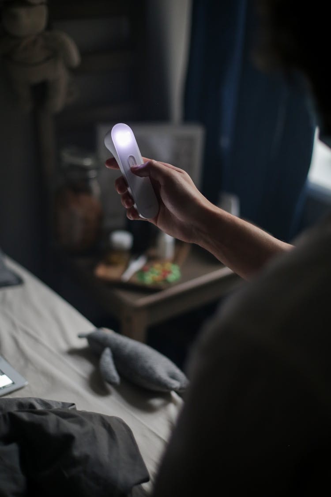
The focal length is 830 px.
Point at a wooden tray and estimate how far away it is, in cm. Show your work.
Position in the image: (133, 281)
Endpoints: (98, 277), (186, 257)
Apparent span = sqrt((186 - 98)^2 + (277 - 257)^2) = 90 px
Real span ≈ 22.1 cm
Distance from the camera = focal length * real span / apparent span = 830 * 22.1 / 90 = 203.8 cm
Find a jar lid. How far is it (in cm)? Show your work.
Position in the image: (79, 157)
Endpoints: (60, 153), (98, 162)
Apparent span = sqrt((98 - 60)^2 + (162 - 153)^2) = 39 px
Real span ≈ 9.7 cm
Distance from the camera = focal length * real span / apparent span = 830 * 9.7 / 39 = 206.4 cm
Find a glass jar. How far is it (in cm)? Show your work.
Position in the image: (78, 201)
Endpoints: (77, 252), (78, 147)
Apparent span = sqrt((78 - 77)^2 + (252 - 147)^2) = 105 px
Real span ≈ 25.7 cm
Distance from the camera = focal length * real span / apparent span = 830 * 25.7 / 105 = 203.2 cm
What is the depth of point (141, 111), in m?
2.258
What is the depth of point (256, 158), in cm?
218.7
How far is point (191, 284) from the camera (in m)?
2.001
